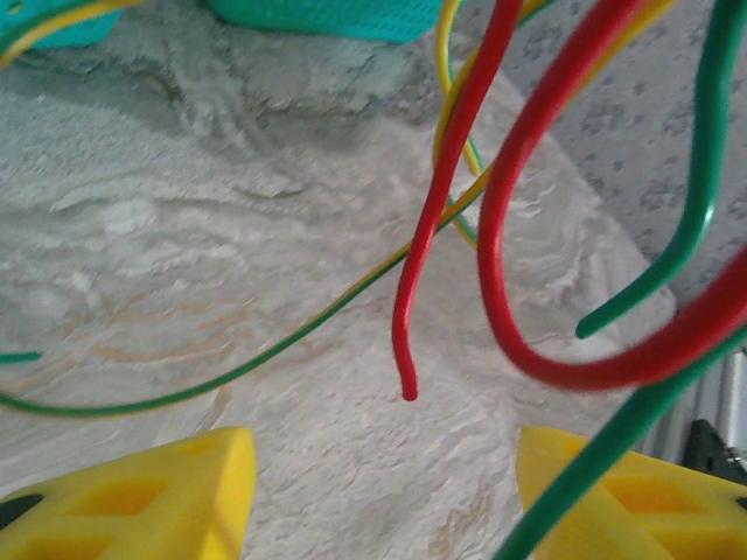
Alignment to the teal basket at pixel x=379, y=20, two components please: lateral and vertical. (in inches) left 0.2 inches, up 4.0 inches
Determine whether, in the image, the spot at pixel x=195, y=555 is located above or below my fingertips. below
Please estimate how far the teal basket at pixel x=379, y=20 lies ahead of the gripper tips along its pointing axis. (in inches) around 12.9 inches
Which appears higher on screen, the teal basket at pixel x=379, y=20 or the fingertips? the teal basket at pixel x=379, y=20
